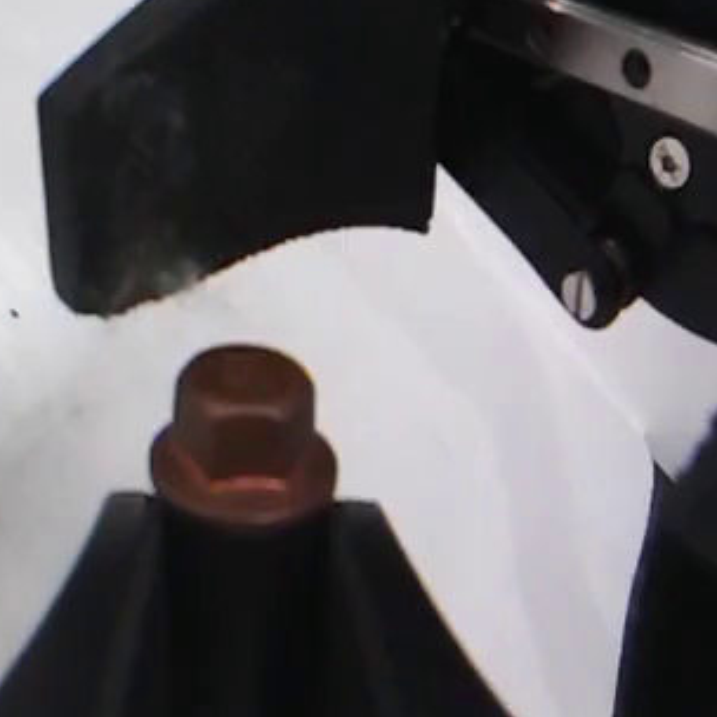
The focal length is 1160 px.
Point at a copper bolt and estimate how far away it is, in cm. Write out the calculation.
Location: (241, 456)
Edges: (244, 347), (244, 524)
Span in pixels = 524 - 347 = 177 px
Real span ≈ 1.7 cm
Depth = focal length · real span / span in pixels = 1160 · 1.7 / 177 = 11.1 cm
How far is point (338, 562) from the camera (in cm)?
10.4
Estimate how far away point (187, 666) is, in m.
0.108
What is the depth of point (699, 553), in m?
0.076
